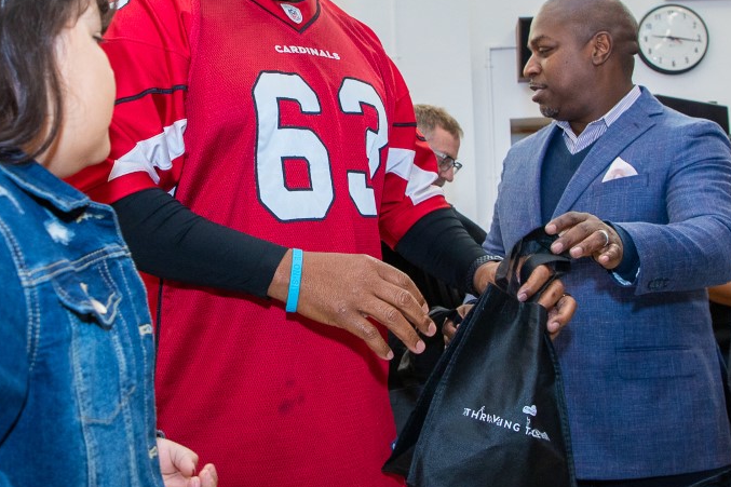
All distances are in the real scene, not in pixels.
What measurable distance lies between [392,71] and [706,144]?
0.78 metres

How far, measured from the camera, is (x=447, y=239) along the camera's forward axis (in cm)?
195

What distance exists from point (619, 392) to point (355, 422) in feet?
2.59

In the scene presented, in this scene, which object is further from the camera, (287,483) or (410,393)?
(410,393)

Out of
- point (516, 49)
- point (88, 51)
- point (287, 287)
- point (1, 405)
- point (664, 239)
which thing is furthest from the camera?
point (516, 49)

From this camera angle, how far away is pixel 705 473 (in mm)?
2230

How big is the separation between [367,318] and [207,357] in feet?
0.91

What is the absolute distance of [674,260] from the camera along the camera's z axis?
2007 mm

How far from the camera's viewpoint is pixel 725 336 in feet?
10.9

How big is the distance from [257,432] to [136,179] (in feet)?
1.46

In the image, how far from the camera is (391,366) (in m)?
2.24

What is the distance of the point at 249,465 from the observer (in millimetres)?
1546

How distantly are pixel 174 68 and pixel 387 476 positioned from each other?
783 millimetres

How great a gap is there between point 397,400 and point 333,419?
1.27 feet

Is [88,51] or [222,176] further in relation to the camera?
[222,176]

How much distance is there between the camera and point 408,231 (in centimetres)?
199

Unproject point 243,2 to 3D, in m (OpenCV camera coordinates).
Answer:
(-0.22, -0.43, 1.75)

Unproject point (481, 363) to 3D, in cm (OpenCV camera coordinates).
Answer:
(20, 21, 178)

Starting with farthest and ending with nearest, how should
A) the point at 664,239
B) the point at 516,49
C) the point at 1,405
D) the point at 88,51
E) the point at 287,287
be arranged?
the point at 516,49 > the point at 664,239 > the point at 287,287 > the point at 88,51 > the point at 1,405

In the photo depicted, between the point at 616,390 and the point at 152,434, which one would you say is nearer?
the point at 152,434

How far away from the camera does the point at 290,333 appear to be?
5.25 feet

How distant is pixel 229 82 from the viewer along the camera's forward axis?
162cm

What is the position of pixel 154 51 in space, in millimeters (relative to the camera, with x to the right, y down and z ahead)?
(-342, -312, 1566)
